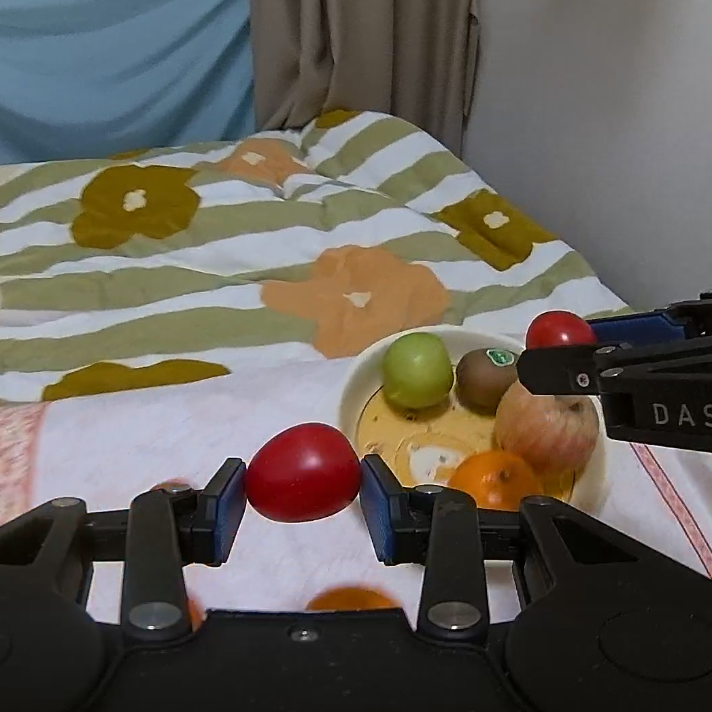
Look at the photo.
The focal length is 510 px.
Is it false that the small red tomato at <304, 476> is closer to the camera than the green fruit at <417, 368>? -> no
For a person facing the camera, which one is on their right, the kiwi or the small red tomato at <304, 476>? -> the small red tomato
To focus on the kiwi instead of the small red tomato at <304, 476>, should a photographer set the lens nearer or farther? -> farther
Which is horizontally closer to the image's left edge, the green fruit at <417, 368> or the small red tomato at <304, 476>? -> the small red tomato
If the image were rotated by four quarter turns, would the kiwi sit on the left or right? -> right
